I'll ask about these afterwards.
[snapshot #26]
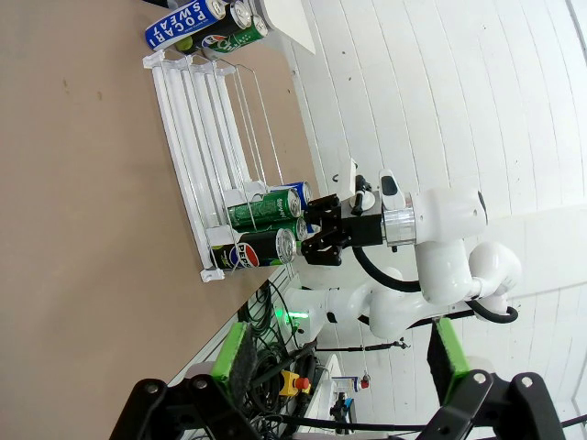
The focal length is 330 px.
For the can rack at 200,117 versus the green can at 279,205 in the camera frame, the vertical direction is up.
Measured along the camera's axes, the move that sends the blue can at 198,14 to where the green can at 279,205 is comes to 11.9 centimeters to the right, 28.0 centimeters down and 13.2 centimeters forward.
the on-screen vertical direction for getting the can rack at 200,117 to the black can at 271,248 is down
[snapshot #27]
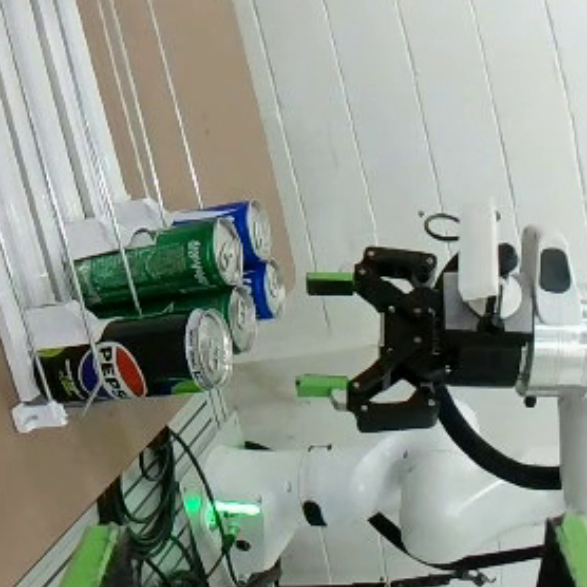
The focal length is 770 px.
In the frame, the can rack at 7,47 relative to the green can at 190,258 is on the left.
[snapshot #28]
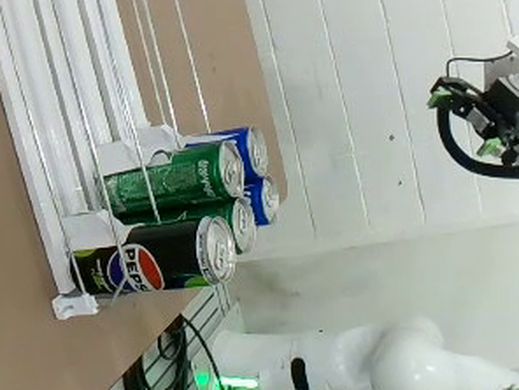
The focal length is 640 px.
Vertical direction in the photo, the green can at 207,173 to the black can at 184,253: down.
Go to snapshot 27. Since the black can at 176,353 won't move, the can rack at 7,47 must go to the right in the image to meet it.
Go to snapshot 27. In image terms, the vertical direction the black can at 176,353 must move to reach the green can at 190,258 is up.
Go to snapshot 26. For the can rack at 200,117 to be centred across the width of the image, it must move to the right.
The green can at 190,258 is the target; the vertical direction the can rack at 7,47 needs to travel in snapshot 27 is down.
